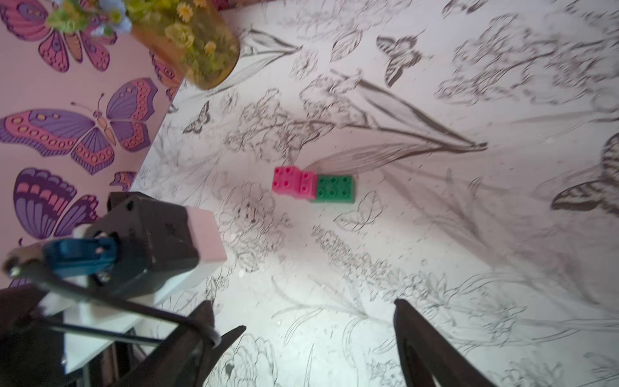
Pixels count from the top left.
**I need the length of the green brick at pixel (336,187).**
5.0 cm

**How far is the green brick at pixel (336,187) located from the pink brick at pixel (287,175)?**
6.7 cm

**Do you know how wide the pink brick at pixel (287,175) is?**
3.6 cm

